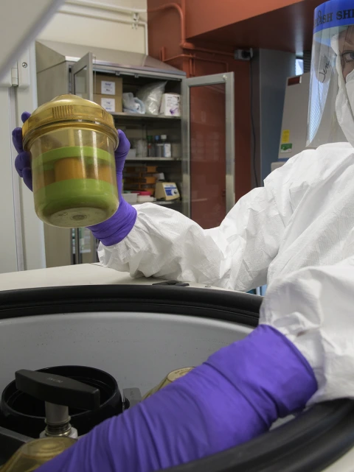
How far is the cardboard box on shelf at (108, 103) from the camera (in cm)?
348.4
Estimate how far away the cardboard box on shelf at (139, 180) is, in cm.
395.7
